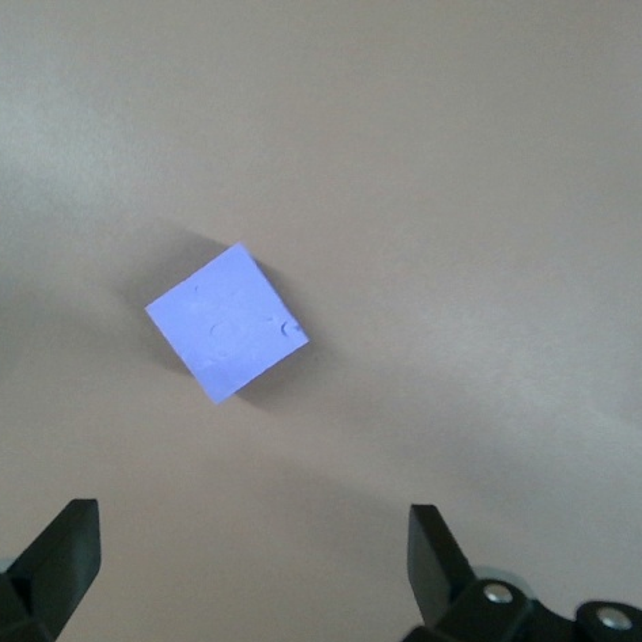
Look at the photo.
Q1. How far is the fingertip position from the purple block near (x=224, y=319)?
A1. 131mm

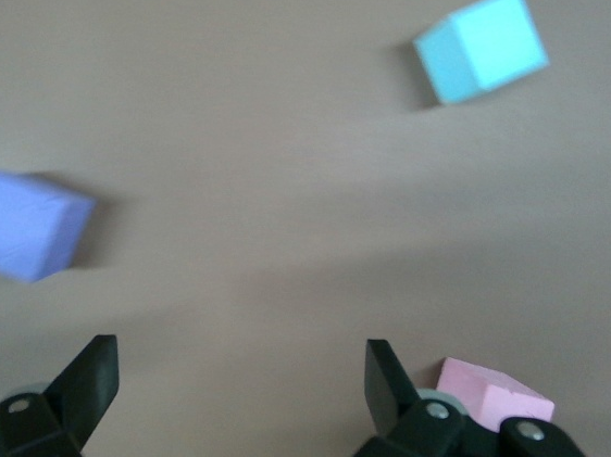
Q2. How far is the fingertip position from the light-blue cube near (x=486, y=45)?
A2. 281mm

